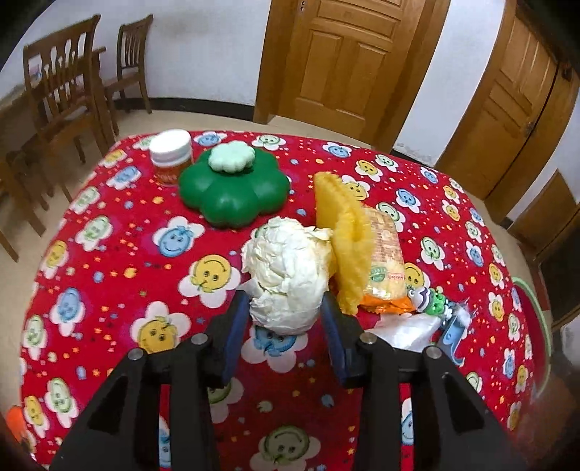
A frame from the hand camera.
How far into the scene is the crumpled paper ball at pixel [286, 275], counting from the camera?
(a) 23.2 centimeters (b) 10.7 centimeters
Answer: b
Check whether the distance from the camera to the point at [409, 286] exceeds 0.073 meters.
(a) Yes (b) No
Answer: a
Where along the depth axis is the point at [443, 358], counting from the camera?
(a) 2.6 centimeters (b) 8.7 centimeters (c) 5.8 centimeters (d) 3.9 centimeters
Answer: c
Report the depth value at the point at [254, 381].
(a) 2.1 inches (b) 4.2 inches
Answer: b
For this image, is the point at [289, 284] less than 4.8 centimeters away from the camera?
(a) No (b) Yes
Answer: a
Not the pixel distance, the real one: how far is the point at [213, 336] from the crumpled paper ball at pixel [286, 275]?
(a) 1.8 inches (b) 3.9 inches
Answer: a
